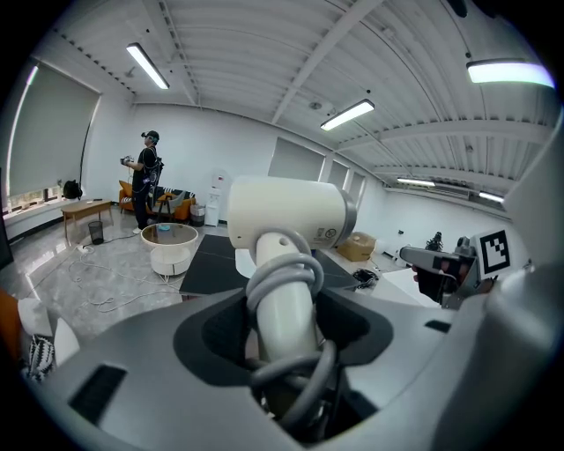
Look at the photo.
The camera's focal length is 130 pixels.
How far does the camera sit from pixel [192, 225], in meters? 2.4
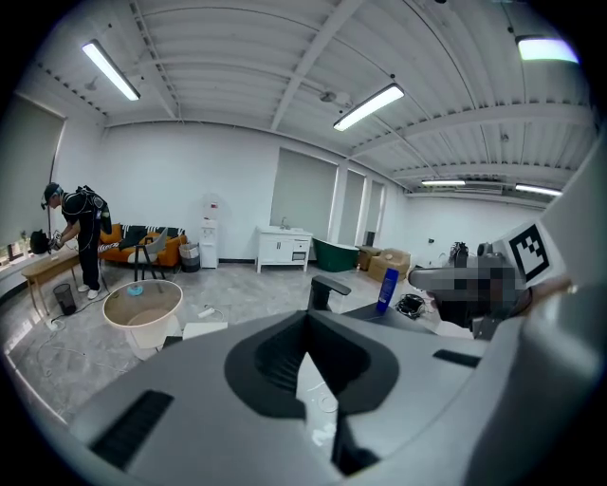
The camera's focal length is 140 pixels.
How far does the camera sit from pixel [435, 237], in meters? 3.6
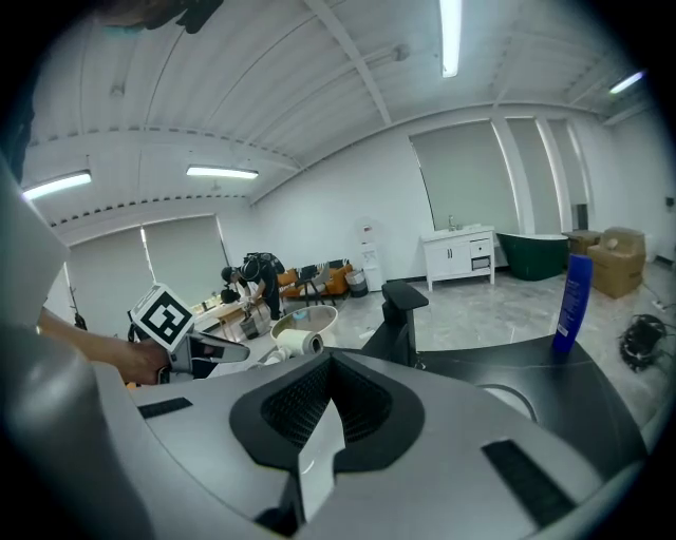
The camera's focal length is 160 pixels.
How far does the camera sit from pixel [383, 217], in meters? 2.5
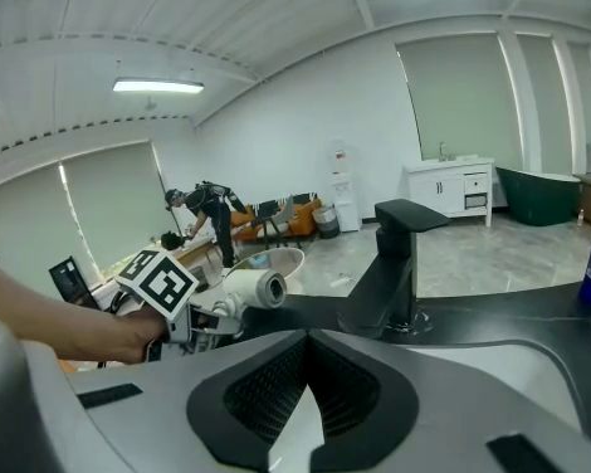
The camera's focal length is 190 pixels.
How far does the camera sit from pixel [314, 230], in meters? 2.7
